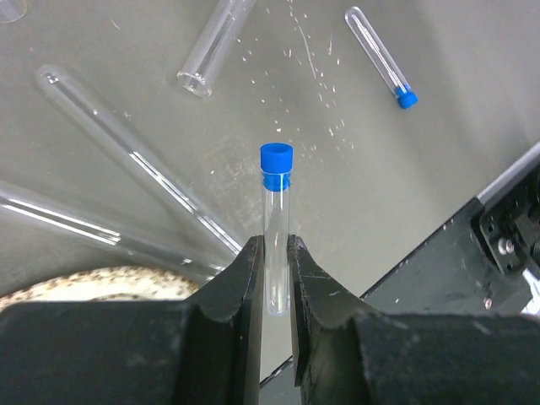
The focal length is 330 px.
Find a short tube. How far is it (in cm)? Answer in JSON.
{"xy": [197, 76], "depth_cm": 20.5}
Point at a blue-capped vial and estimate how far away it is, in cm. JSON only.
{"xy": [276, 155], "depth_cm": 12.5}
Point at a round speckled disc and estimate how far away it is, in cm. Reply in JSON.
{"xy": [124, 283], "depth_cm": 17.6}
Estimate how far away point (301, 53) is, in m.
0.236
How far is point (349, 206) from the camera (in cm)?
24.3
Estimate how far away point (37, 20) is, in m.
0.176
